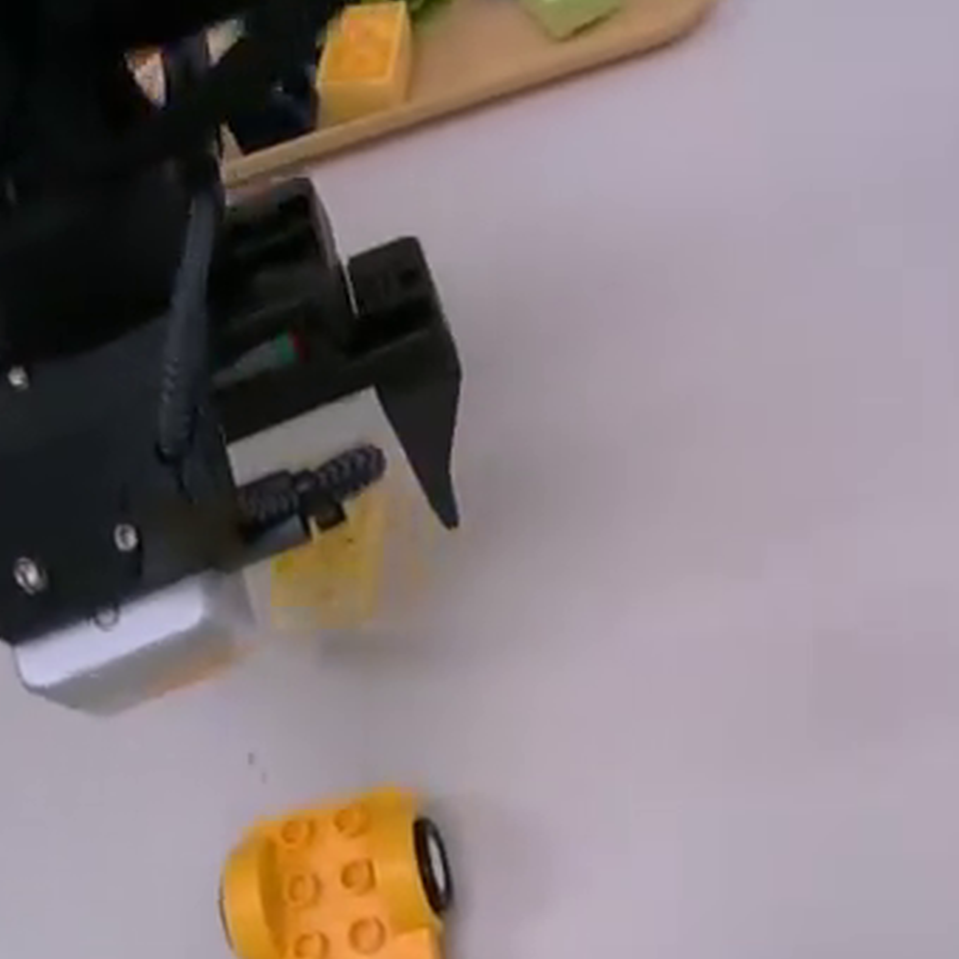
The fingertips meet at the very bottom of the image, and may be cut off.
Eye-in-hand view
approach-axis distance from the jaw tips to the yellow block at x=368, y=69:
0.42 m
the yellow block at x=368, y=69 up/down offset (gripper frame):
0.05 m up
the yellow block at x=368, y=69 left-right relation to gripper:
left
